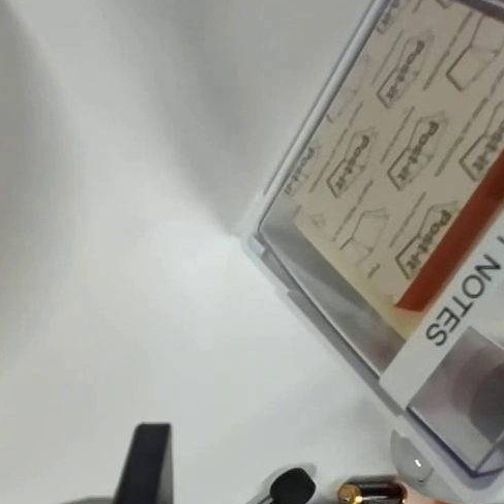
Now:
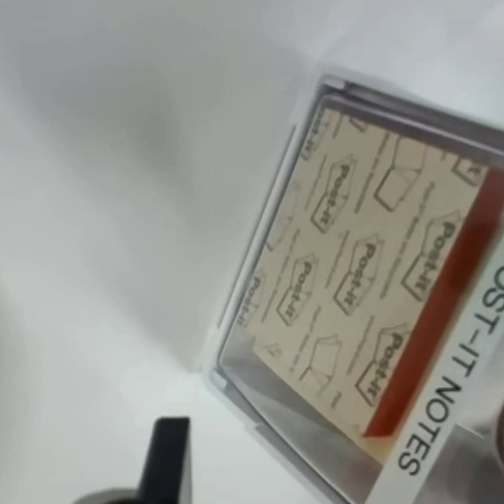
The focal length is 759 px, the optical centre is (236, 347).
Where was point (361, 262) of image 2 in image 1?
[421, 139]
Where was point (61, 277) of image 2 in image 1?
[125, 113]
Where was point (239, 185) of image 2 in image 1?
[310, 50]
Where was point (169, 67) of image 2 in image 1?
out of view
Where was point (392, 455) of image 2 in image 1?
[420, 327]
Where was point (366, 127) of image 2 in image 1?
[450, 4]
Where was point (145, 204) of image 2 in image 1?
[217, 52]
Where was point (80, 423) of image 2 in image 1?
[119, 265]
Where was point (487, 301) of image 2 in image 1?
out of view
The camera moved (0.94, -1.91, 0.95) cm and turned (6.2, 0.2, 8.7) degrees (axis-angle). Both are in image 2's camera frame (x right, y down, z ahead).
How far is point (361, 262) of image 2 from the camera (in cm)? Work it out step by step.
In image 1: (421, 139)
Lens distortion: small
Without the rotation = (421, 139) rotated by (-6.2, -0.2, -8.7) degrees = (387, 200)
Disparity in y = 200 − 262 = -62 px
Pixels from centre = 200 − 347 = -147 px
Depth = (focal length × move down − pixels from centre × move ahead) ÷ disparity = (759 × (-1.91) − (-147) × 0.95) ÷ (-62) = (-1449.69 − (-139.65)) ÷ (-62) = -1310.04 ÷ (-62) = 21.1 cm
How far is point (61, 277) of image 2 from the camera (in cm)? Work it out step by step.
In image 1: (125, 113)
Lens distortion: small
Without the rotation = (125, 113) rotated by (-6.2, -0.2, -8.7) degrees = (98, 219)
Disparity in y = 219 − 277 = -58 px
Pixels from centre = 219 − 347 = -128 px
Depth = (focal length × move down − pixels from centre × move ahead) ÷ disparity = (759 × (-1.91) − (-128) × 0.95) ÷ (-58) = (-1449.69 − (-121.6)) ÷ (-58) = -1328.09 ÷ (-58) = 22.9 cm
